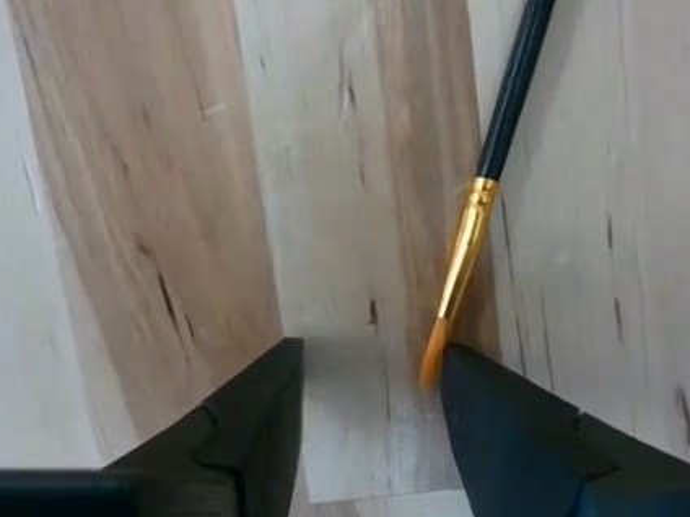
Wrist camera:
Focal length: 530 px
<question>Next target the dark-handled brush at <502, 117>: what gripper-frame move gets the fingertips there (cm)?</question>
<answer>Right: 1.9 cm, up: 5.1 cm and back: 0.4 cm</answer>
